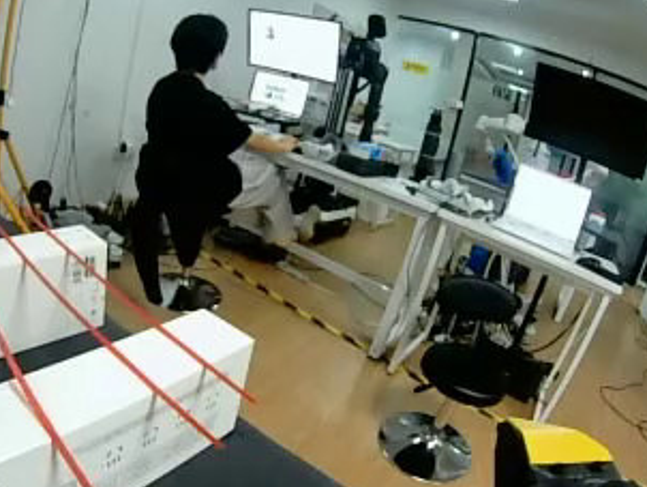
Distance of the spot at pixel x=528, y=361 from the lens (metres)? A rough figure will do.

Its depth is about 2.2m.

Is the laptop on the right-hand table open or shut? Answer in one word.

Open

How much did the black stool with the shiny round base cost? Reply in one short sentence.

I can't tell its price from a photo.

Guess how far the spot at pixel x=478, y=333 is from the lens. Measure in metres. A rough figure will do.

The camera is 2.5m from the spot at pixel x=478, y=333.

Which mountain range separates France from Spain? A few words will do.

The Pyrenees

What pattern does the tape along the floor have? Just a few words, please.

Black and yellow stripes

Find the depth of the boxes located at x=84, y=425. Measure in metres. A rough figure will do.

Its depth is about 0.2m.

